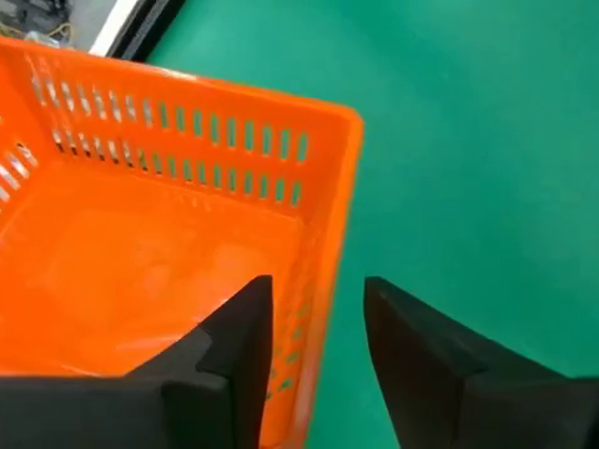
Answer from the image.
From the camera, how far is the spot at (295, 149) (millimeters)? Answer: Approximately 148 millimeters
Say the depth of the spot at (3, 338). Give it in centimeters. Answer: Approximately 14.3 centimeters
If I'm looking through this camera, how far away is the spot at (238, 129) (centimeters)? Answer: Approximately 14.9 centimeters
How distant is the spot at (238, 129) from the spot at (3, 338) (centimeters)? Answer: Approximately 11.6 centimeters
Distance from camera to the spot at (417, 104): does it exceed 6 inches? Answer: Yes
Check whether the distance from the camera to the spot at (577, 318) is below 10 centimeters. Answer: No
